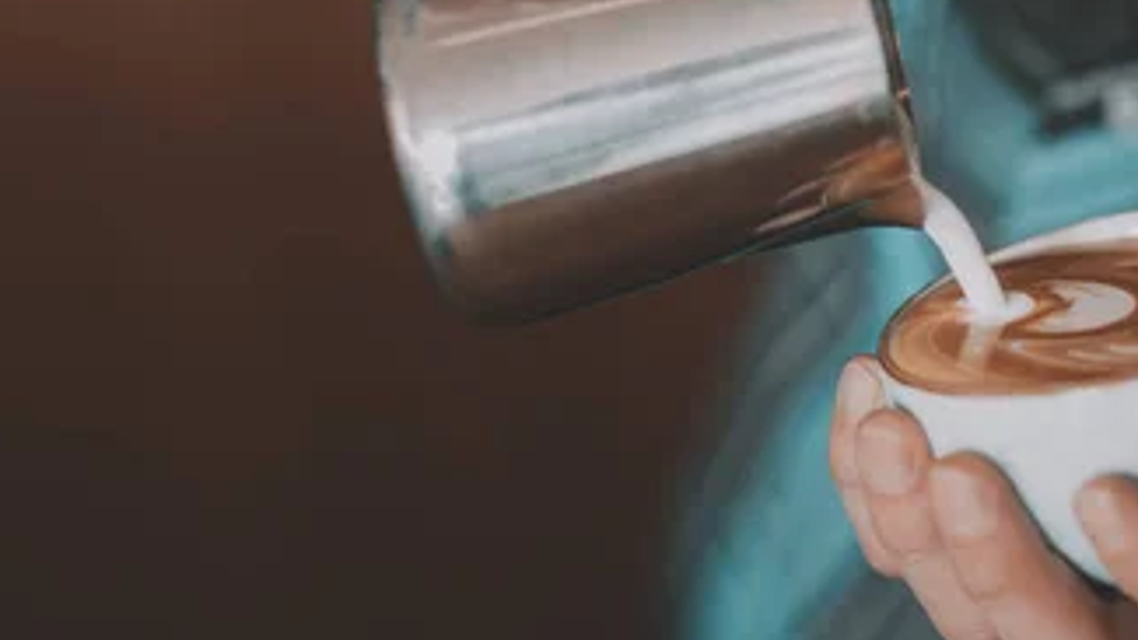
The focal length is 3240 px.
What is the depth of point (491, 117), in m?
0.65
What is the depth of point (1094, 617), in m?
0.65
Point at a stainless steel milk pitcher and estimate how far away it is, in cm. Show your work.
Pixel: (642, 99)
Endpoints: (397, 141), (894, 57)
Span in the image = sqrt((894 - 397)**2 + (141 - 57)**2) = 504 px
True span ~ 10.1 cm
Depth = focal length * true span / span in the image = 3240 * 10.1 / 504 = 64.9 cm
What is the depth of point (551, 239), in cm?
65.3
